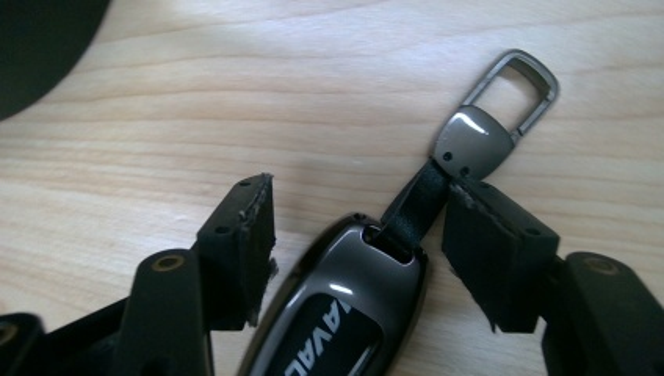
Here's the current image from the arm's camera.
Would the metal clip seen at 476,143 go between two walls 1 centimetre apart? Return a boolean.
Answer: false
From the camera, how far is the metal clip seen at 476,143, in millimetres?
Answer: I'd say 90 millimetres.
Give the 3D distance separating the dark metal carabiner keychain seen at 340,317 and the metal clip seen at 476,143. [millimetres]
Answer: I get 57 millimetres.
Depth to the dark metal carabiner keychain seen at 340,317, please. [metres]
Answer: That's 0.085 metres.
